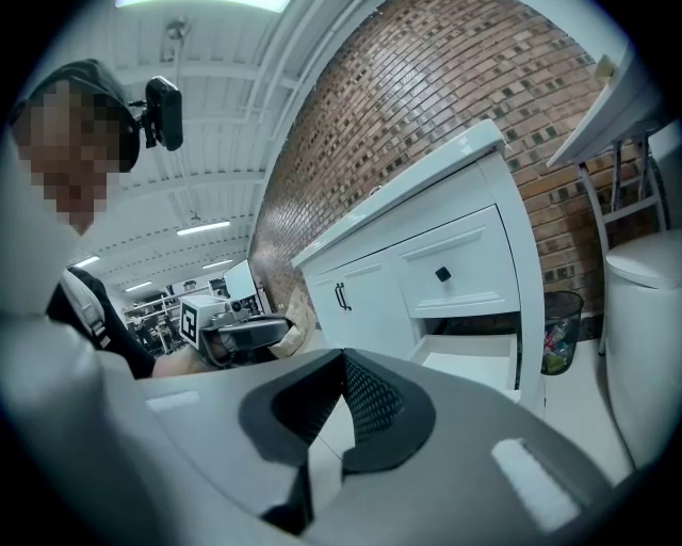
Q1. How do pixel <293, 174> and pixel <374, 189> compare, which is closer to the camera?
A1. Pixel <374, 189>

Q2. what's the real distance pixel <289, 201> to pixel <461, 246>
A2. About 221.2 centimeters

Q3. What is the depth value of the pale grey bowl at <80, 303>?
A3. I don't see any pale grey bowl in this image.

